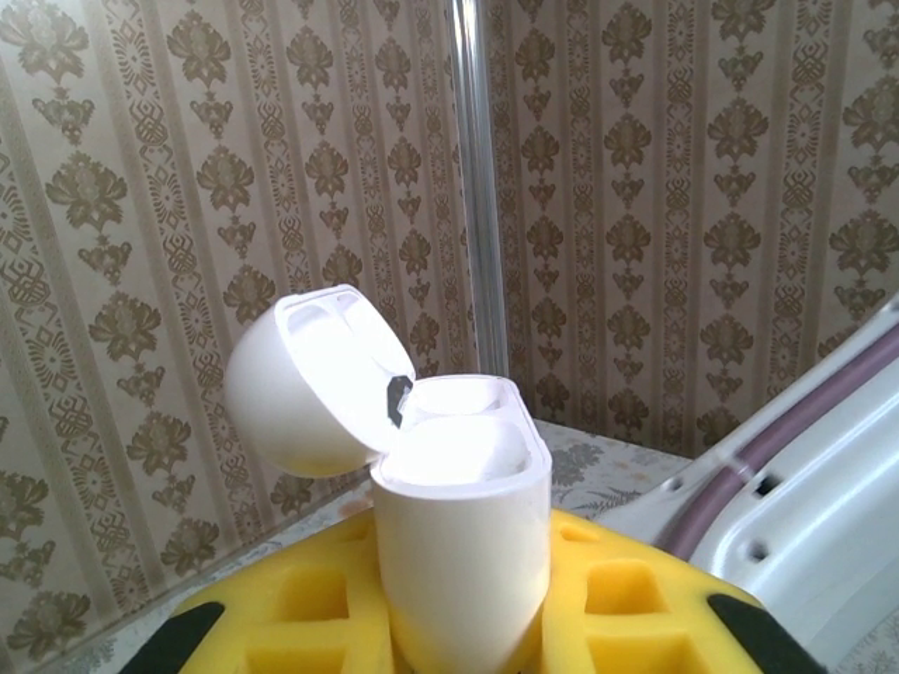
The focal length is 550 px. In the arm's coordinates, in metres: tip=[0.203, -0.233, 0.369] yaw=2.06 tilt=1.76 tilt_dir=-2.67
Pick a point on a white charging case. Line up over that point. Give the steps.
White charging case: pixel (464, 521)
Going straight down, the gripper lands at: (464, 538)
Offset right in the image ≈ 0.003 m
Offset up in the image ≈ -0.031 m, ignoring height (the point only appears above the landing spot because of the viewpoint)
Image right, in the arm's axes = (cos(yaw), sin(yaw)) = (cos(2.06), sin(2.06)) = (-0.470, 0.883)
Image up, in the arm's axes = (-sin(yaw), cos(yaw)) = (-0.883, -0.470)
Move = offset right × image right + offset up × image up = 0.003 × (-0.470, 0.883) + (-0.031) × (-0.883, -0.470) = (0.026, 0.017) m
Goal = tip + move = (0.203, -0.233) + (0.026, 0.017) = (0.229, -0.216) m
Distance to move = √(0.026² + 0.017²) = 0.031 m
Lined up before the move (within 0.02 m)? 0.031 ≥ 0.02, so no
